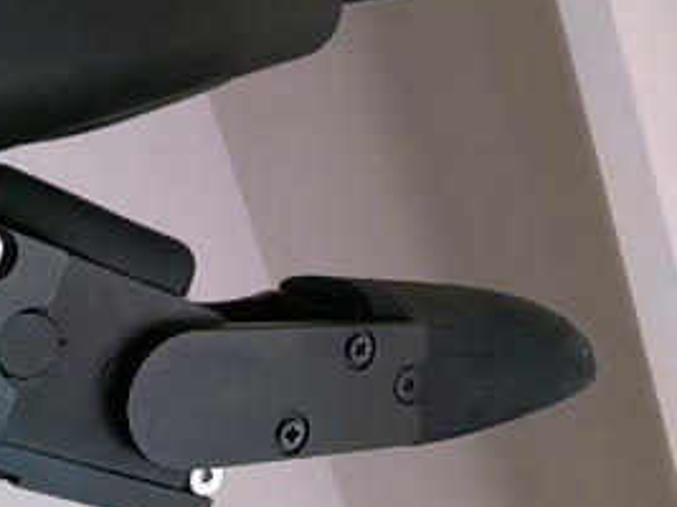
So how far away from us is pixel x=242, y=140 in this picture, in cm? Answer: Around 60.9 centimetres.
What is the depth value of pixel x=673, y=503, in cm? Answer: Around 63.8 centimetres.
Give me the range from the camera to pixel x=645, y=176. Measure in cm. Answer: Around 57.2 centimetres.
Where along the depth axis is pixel x=153, y=140, counting from the camera, in cm? Answer: Around 49.5 centimetres.
Given pixel x=541, y=57 and pixel x=518, y=503, return the one closer to the camera. Answer: Pixel x=541, y=57.
please estimate depth for pixel x=409, y=193
Measure in cm. Answer: Around 61.3 centimetres.
need distance pixel x=242, y=140 to pixel x=673, y=503
Measure in cm. Answer: Around 35.0 centimetres.
